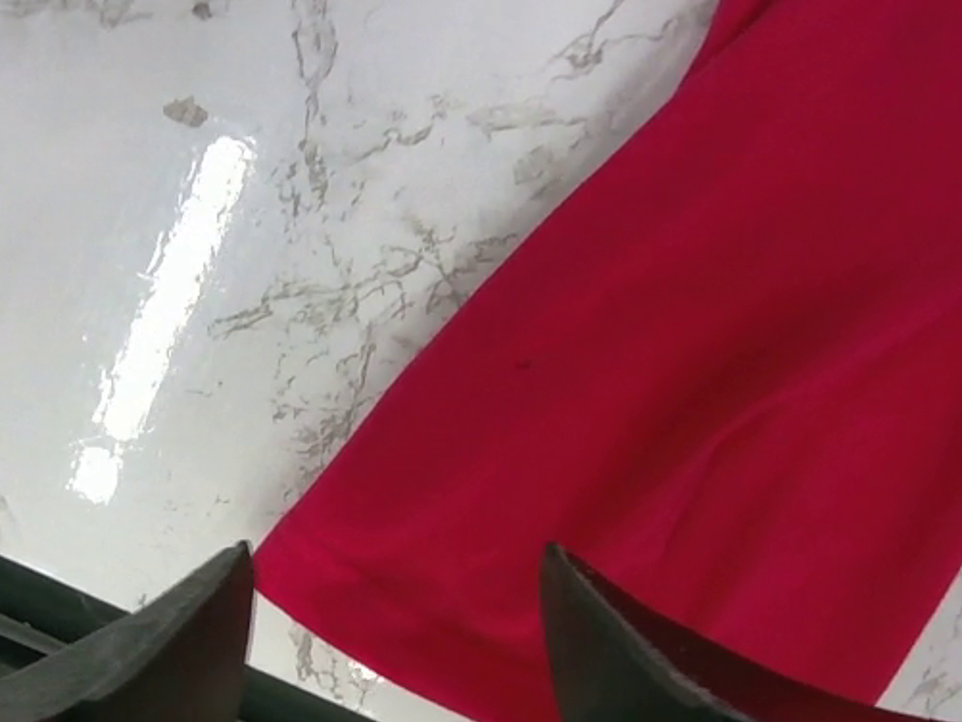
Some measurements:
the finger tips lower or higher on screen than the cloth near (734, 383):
lower
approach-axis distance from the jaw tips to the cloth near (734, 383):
6.5 cm
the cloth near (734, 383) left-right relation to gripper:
right
